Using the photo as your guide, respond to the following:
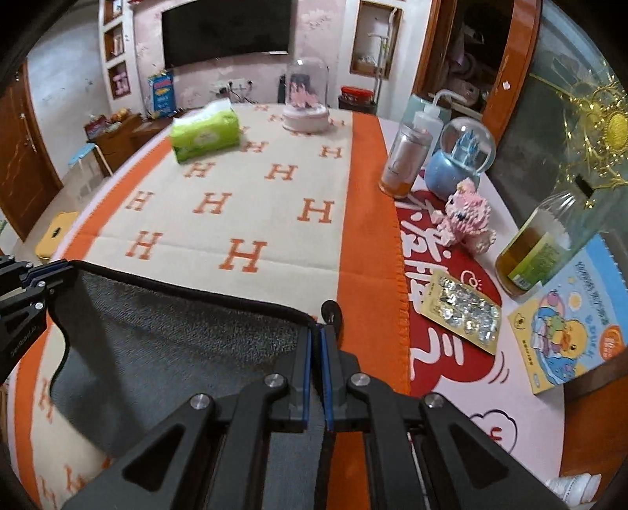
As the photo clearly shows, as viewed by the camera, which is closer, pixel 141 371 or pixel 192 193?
pixel 141 371

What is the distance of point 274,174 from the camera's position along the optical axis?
1.176 feet

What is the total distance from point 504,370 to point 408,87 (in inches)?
69.43

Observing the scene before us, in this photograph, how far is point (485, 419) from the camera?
0.170m

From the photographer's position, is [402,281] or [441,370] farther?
[402,281]

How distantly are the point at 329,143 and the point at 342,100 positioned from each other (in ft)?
3.855

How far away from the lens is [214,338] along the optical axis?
19.1 centimetres

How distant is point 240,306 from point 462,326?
9.19 inches

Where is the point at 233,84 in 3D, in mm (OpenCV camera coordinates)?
(-667, -1513, 1450)

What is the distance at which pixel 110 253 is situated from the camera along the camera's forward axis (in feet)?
0.814

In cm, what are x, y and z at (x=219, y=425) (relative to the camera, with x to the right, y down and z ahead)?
(-3.1, 5.1, 6.2)

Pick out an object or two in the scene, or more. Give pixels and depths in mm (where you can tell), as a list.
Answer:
- jar (545, 243)
- book (568, 337)
- pink toy (466, 216): 263 mm
- snow globe (462, 157): 306 mm

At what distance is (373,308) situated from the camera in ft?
0.787

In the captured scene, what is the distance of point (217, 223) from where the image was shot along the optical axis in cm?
29.0

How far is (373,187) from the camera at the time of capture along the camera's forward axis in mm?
360

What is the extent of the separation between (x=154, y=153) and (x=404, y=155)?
1.679 ft

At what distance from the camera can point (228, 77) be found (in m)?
1.392
